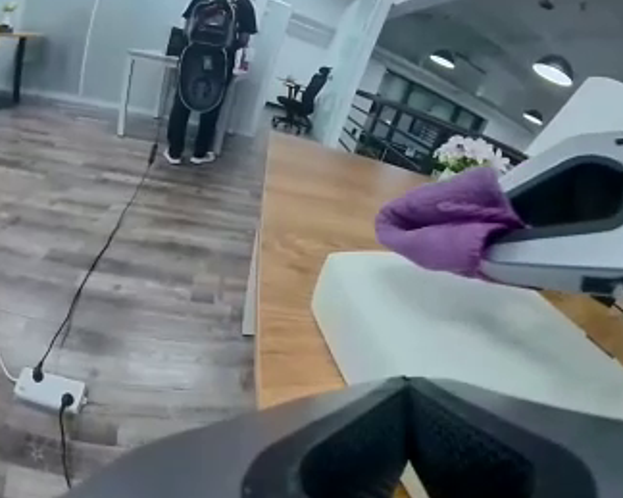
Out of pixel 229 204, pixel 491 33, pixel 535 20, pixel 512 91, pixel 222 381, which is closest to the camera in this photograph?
pixel 222 381

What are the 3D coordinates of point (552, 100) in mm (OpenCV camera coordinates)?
(4100, -2693, 3554)

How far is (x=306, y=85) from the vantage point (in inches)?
172.39

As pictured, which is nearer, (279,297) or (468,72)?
(279,297)

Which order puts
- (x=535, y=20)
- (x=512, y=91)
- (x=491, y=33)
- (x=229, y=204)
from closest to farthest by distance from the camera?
(x=229, y=204), (x=535, y=20), (x=491, y=33), (x=512, y=91)

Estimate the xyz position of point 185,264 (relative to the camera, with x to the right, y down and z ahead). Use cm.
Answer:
(-57.9, 7.2, 136.7)

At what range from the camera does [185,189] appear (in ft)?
6.56

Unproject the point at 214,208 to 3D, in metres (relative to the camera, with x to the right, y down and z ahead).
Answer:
(-0.613, -0.246, 1.869)

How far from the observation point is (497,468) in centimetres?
5.6

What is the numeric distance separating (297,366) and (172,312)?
41.66 inches

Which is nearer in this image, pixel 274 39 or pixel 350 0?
pixel 274 39

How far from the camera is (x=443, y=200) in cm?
13.5

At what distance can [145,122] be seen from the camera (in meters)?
2.94

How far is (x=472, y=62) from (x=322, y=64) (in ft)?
8.83

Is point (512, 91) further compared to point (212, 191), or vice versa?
point (512, 91)

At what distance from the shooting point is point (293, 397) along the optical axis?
0.588 ft

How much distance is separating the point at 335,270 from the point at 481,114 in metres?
5.84

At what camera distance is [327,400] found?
0.09m

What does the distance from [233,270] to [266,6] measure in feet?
10.10

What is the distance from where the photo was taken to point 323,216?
41.6 centimetres

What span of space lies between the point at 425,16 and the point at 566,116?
17.382 ft

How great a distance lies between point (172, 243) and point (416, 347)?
1.52 meters

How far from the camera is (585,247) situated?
93 mm
